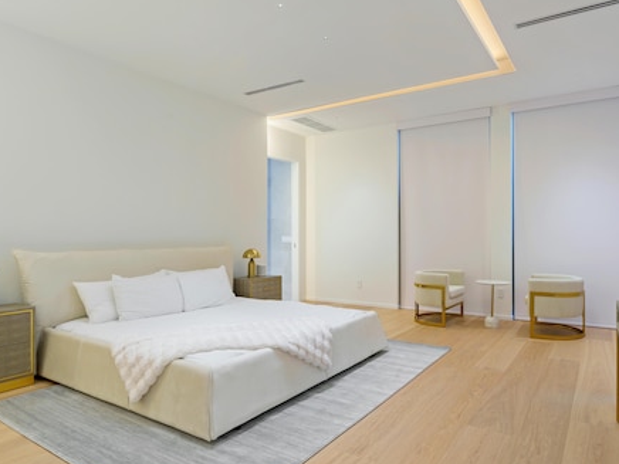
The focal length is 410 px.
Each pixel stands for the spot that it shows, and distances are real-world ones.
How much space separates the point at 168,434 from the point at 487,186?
15.3 feet

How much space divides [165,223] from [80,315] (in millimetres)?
1253

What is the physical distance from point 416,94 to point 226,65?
222cm

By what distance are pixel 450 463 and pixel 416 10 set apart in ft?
9.75

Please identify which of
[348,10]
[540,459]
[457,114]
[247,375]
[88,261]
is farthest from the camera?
[457,114]

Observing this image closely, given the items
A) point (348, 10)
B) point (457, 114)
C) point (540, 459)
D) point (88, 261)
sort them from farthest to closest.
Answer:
point (457, 114)
point (88, 261)
point (348, 10)
point (540, 459)

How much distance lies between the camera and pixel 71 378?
3.14 metres

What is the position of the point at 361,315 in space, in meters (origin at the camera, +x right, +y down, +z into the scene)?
(0.47, 0.75, 3.63)

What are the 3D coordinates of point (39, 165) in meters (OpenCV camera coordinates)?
(-2.22, -0.55, 3.73)

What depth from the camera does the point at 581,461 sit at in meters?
1.89

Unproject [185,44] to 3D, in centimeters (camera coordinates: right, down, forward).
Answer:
(-105, -162, 374)

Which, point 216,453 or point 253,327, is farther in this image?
point 253,327

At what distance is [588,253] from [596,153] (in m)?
1.18

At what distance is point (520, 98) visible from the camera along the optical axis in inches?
192

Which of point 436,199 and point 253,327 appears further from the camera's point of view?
point 436,199

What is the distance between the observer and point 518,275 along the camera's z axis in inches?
199

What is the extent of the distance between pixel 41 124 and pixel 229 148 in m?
1.97

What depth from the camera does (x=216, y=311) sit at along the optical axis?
154 inches

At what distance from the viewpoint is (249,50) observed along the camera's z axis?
3.78m

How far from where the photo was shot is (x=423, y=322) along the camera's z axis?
5046 millimetres

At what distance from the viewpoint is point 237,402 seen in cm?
242

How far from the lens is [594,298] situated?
14.9 ft

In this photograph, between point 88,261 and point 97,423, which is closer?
point 97,423
